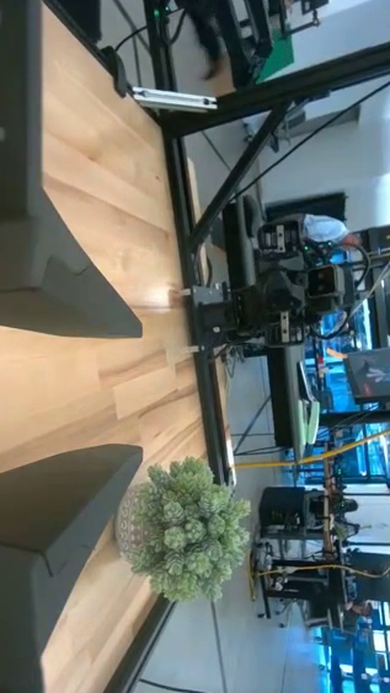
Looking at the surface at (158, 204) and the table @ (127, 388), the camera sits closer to the table @ (127, 388).
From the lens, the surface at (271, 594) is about 415 centimeters away.
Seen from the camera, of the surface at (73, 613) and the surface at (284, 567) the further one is the surface at (284, 567).
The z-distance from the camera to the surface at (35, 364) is 36 centimeters.
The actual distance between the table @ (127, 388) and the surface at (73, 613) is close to 25 centimeters.
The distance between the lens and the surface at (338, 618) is 394 centimeters.
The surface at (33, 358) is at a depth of 36 centimeters.
